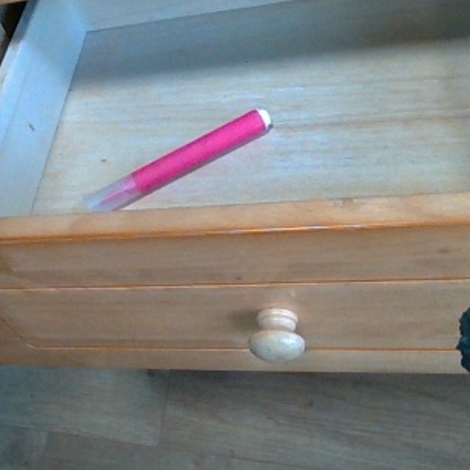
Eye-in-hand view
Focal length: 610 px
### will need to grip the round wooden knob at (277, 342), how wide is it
For the round wooden knob at (277, 342), the width is 1.9 cm.

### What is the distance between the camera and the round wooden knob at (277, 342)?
Looking through the camera, the round wooden knob at (277, 342) is about 26.8 cm away.

